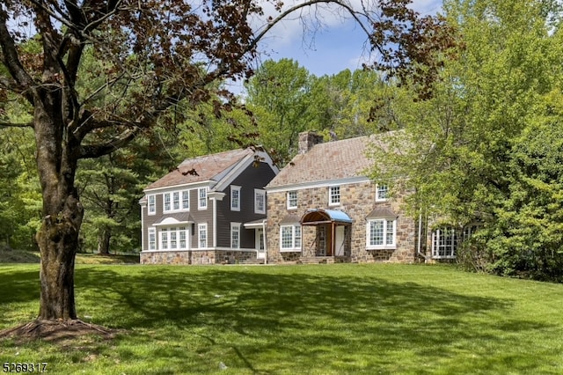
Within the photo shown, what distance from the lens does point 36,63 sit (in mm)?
10453

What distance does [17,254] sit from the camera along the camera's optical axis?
28.6 meters

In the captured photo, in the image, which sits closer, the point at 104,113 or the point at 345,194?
the point at 104,113

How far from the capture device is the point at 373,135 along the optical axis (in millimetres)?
30156

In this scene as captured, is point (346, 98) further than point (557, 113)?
Yes

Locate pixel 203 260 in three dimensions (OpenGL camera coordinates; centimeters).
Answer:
(-496, -463, -3278)

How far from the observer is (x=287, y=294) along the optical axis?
1204 cm

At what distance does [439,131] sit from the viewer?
21.4m

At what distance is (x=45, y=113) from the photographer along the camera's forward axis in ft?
26.6

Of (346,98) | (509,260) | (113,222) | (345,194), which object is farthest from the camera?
(346,98)

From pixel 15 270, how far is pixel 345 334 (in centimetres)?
1114

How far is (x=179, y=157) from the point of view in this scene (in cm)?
3881

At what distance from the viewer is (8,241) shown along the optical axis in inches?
1667

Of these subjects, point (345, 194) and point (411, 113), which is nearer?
point (411, 113)

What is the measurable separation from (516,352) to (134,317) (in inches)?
247

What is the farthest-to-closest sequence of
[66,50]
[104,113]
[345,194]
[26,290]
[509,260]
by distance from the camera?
[345,194], [509,260], [26,290], [66,50], [104,113]

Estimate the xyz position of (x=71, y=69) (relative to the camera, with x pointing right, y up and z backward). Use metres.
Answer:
(-3.51, 1.96, -8.59)

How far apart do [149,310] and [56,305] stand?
7.38ft

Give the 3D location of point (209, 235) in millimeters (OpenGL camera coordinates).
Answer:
(-4553, -3045, -32656)

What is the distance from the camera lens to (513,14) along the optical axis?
23438mm

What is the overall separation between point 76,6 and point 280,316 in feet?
20.6

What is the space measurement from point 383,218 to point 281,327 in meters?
18.1

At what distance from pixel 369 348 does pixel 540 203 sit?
14222 millimetres
